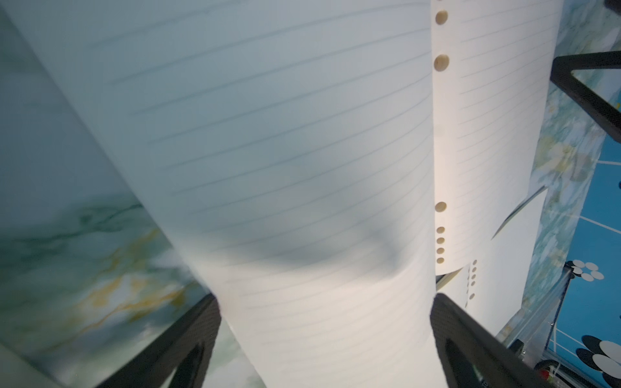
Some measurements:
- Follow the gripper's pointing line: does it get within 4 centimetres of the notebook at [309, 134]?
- No
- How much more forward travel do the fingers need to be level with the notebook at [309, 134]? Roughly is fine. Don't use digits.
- Two centimetres
